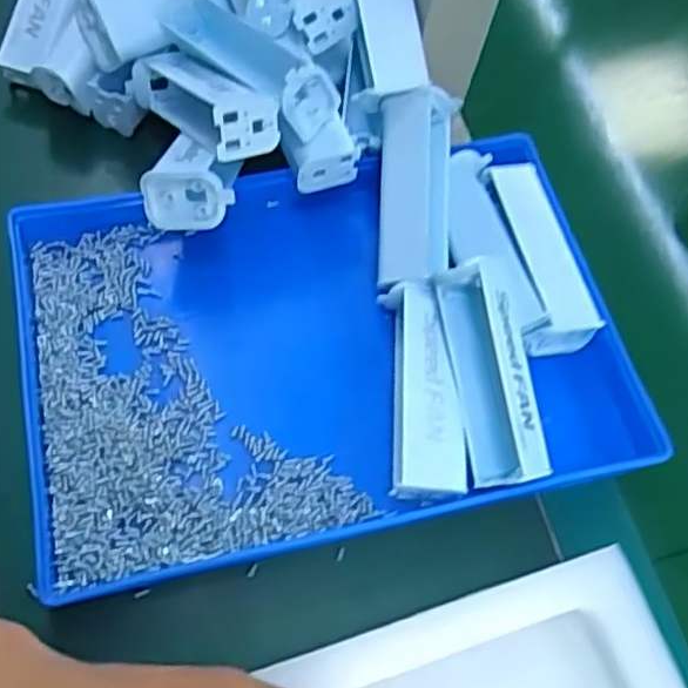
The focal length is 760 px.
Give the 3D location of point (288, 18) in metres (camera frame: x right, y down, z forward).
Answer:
(-0.029, -0.168, 0.389)

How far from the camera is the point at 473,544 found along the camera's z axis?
1.219ft

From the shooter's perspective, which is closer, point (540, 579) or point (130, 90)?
point (540, 579)

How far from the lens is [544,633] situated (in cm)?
31.9

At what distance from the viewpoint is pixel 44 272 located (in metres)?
0.380

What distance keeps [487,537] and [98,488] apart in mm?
184

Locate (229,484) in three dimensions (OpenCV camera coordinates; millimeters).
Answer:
(-52, 64, 346)

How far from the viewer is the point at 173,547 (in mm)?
328

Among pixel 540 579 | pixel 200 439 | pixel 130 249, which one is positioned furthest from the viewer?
pixel 130 249

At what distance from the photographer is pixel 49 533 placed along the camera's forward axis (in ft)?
1.066

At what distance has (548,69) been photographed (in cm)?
50.1

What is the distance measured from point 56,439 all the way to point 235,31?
22.8 cm

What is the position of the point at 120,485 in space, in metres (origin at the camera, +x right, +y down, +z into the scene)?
(-0.100, 0.063, 0.338)

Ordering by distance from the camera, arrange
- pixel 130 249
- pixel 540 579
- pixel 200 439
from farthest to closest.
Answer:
pixel 130 249 → pixel 200 439 → pixel 540 579

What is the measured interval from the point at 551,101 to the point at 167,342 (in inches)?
11.71

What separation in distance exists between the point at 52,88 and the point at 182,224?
5.14 inches

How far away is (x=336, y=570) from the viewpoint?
1.223 ft

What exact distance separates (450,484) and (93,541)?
0.513 ft

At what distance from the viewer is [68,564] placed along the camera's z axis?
31.9 centimetres

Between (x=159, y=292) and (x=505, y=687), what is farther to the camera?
(x=159, y=292)

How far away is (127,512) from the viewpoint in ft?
1.098

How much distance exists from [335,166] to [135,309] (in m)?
0.124

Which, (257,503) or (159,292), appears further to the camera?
(159,292)
